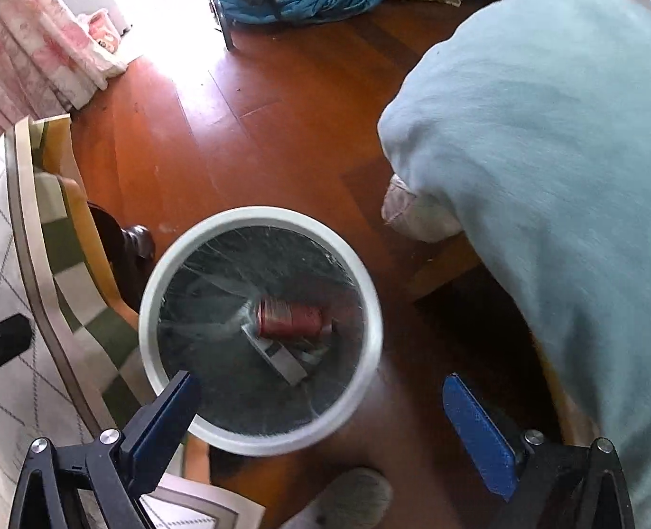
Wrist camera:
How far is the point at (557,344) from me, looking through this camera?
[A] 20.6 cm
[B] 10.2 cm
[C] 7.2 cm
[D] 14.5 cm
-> C
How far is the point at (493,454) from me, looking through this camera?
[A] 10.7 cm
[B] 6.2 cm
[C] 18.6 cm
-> B
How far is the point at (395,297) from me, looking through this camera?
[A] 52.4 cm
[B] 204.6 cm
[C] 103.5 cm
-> A
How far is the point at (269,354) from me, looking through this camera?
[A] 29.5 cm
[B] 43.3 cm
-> B
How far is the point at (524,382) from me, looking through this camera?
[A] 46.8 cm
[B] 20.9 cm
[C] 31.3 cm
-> A
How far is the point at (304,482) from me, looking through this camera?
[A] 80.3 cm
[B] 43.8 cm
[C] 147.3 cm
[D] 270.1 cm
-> B
